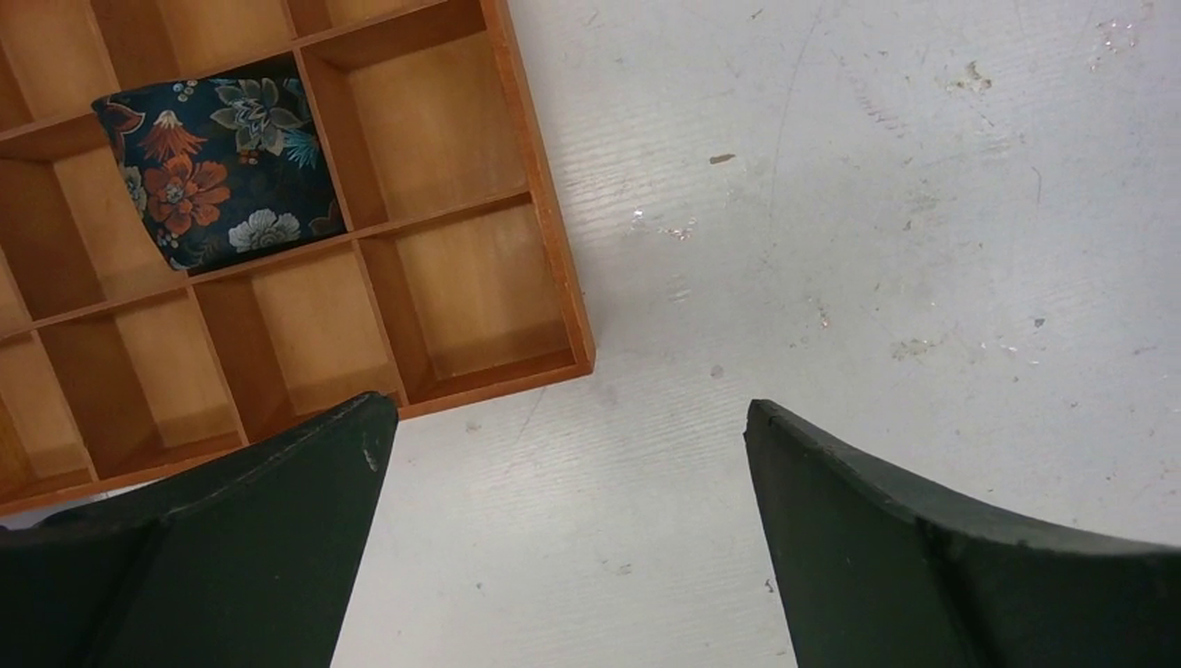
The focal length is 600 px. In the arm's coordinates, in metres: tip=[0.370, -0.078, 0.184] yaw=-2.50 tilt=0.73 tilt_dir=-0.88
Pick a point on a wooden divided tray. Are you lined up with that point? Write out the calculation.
Wooden divided tray: at (166, 365)
Going straight down, the gripper lands at: (593, 328)
Error right in the picture ≈ -0.241 m
Error up in the picture ≈ -0.027 m
Picture right, in the arm's axes = (cos(yaw), sin(yaw)) = (cos(-2.50), sin(-2.50)) = (-0.801, -0.598)
Picture up, in the arm's axes = (-sin(yaw), cos(yaw)) = (0.598, -0.801)
Move = error right · picture right + error up · picture up = -0.241 · (-0.801, -0.598) + (-0.027) · (0.598, -0.801) = (0.177, 0.166) m
Target = tip + move = (0.370, -0.078) + (0.177, 0.166) = (0.547, 0.088) m
Length of the move = √(0.177² + 0.166²) = 0.243 m
Lined up (within 0.02 m)? 0.243 ≥ 0.02, so no
